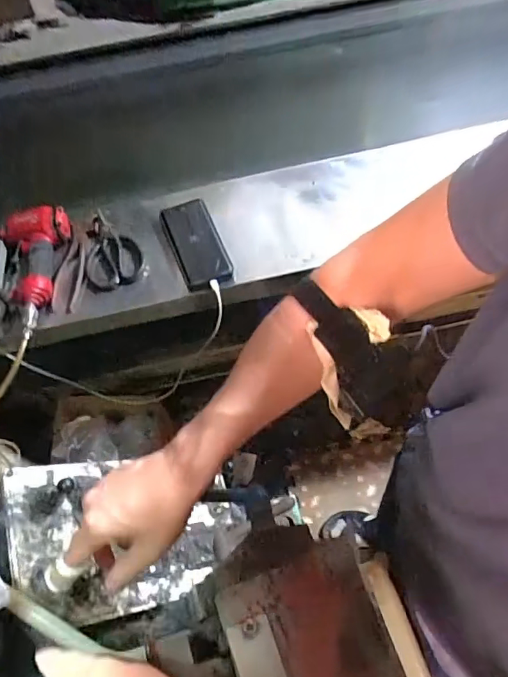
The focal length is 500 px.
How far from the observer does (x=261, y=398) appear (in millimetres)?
428

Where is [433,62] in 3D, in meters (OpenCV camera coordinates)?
(0.381, -0.564, 1.139)

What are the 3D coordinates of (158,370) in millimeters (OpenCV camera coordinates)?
(-269, 109, 1426)

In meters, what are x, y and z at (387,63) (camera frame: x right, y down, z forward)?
(0.285, -0.564, 1.145)

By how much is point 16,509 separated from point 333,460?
101.4 cm

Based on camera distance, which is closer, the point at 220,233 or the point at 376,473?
the point at 220,233

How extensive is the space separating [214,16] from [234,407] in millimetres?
1041

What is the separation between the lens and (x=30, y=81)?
111.7 centimetres

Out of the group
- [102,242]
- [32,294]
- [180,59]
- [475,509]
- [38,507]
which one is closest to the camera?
[475,509]

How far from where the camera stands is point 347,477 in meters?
1.449

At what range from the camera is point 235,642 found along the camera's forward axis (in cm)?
33.1

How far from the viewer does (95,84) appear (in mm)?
1136

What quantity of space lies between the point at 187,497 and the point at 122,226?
0.633m

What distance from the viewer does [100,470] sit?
766mm

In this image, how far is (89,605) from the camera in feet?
2.074

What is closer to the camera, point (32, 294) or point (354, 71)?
point (32, 294)

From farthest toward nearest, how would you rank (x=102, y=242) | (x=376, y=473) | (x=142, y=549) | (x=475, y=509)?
(x=376, y=473), (x=102, y=242), (x=142, y=549), (x=475, y=509)

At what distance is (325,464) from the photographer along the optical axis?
1.484 m

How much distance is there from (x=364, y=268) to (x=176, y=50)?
3.064 feet

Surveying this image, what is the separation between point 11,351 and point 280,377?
1.960 feet

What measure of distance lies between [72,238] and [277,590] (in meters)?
0.728

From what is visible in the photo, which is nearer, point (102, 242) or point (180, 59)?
point (102, 242)

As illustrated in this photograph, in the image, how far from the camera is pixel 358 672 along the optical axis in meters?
0.351
